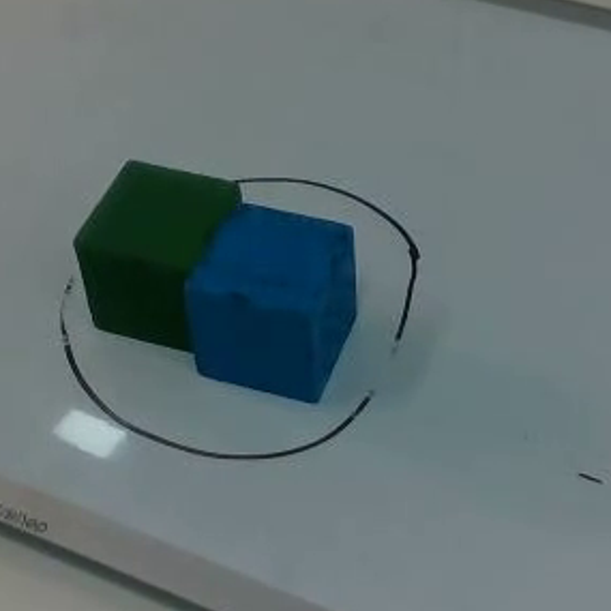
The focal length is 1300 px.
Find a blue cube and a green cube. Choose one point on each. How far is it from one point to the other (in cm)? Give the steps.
Blue cube: pixel (273, 286), depth ≈ 46.4 cm
Green cube: pixel (159, 215), depth ≈ 49.6 cm
Difference in the image plane ≈ 5.3 cm
Depth difference = 49.6 − 46.4 = 3.2 cm
Straight-line distance = √(difference in the image plane² + depth difference²) = √(5.3² + 3.2²) = 6.2 cm
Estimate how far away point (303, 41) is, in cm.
65.3
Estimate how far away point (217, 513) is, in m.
0.467
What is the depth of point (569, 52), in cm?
63.7
